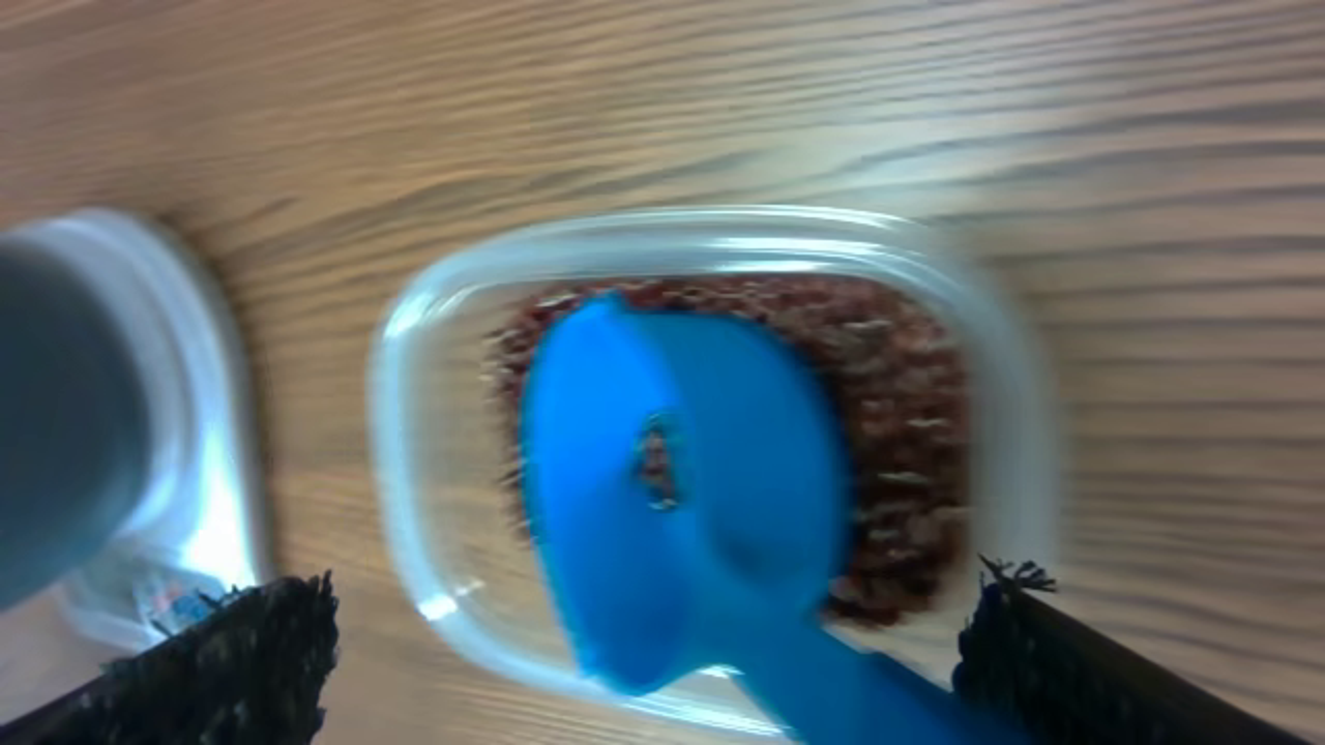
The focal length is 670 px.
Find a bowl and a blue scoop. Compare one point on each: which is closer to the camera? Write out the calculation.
Bowl: at (417, 443), depth ≈ 18.5 cm
Blue scoop: at (692, 379), depth ≈ 15.8 cm
Comparison: 15.8 < 18.5
Closer to the camera: blue scoop
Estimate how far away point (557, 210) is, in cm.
23.1
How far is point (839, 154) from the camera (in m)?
0.193
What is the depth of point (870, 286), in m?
0.156
